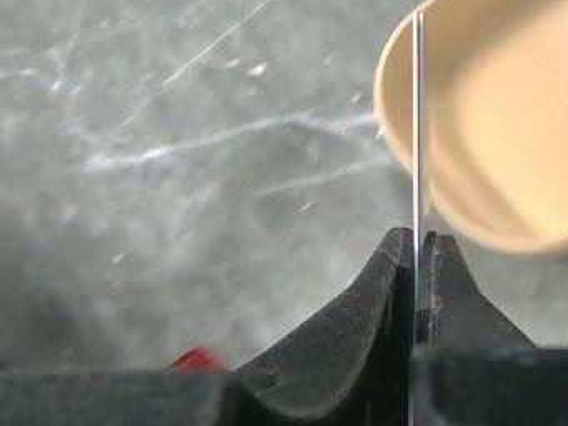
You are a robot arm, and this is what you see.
Q: For this image, determine the depth of the tray at [535, 118].
Options: 10.6 inches | 49.1 inches | 22.8 inches | 105.8 inches
A: 10.6 inches
Q: Not the pixel distance, the real one: how far is pixel [139, 338] from the tray at [535, 118]?
Options: 7.5 inches | 3.8 inches | 28.3 inches | 14.5 inches
A: 7.5 inches
Q: What's the depth of pixel [139, 338] in this frame?
Options: 13.0 inches | 25.5 inches
A: 13.0 inches
Q: Find the distance between pixel [548, 338] and pixel [262, 200].
Options: 1.2 inches | 2.5 inches | 10.7 inches | 5.2 inches
A: 5.2 inches
Q: how far away is pixel [350, 45] from the camera in this shot
Options: 6.9 inches | 12.3 inches | 3.9 inches
A: 12.3 inches
